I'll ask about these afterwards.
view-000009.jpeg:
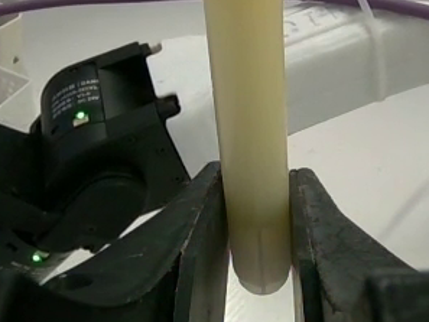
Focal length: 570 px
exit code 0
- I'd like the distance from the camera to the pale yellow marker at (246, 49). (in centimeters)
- Looks like 9.8cm.
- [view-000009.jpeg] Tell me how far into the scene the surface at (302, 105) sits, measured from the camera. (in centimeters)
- About 27.8cm.
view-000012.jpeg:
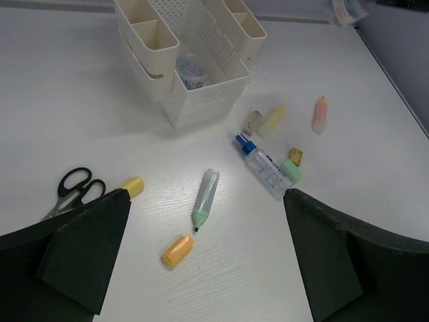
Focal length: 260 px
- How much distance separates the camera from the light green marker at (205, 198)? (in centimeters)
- The depth is 40.0cm.
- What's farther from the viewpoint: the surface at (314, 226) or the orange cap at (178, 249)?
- The orange cap at (178, 249) is the more distant one.
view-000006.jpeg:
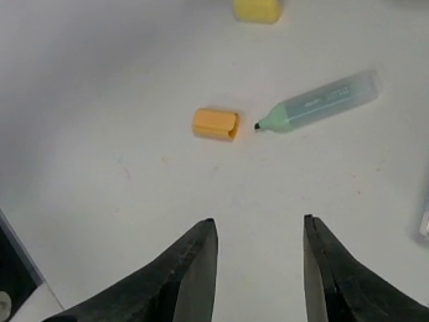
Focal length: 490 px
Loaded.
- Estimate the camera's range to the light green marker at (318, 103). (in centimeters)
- Looks like 37.4cm.
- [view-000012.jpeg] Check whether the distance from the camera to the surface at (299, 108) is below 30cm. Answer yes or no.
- no
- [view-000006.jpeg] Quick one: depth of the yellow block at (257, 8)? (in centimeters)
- Looks like 42.3cm.
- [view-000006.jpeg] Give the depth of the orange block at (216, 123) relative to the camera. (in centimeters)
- 41.2cm or so.
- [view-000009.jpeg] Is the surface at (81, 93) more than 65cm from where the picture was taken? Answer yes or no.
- no
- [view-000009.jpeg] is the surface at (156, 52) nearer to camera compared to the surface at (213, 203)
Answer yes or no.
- no
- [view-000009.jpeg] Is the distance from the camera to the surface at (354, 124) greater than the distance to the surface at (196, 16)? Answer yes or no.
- no
